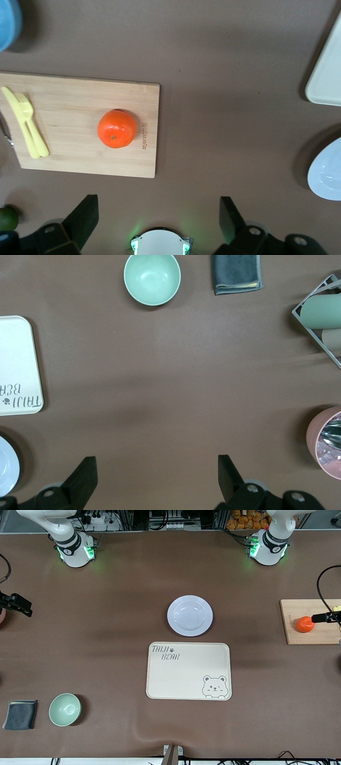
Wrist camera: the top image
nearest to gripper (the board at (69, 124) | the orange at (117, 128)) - The orange.
